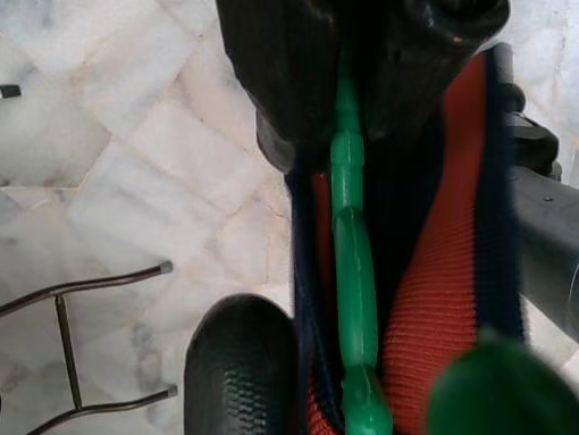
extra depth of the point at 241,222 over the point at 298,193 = 0.846 metres
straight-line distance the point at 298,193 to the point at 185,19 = 0.784 metres
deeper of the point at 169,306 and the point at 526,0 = The point at 169,306
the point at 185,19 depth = 0.772 metres
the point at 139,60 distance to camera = 0.820 metres
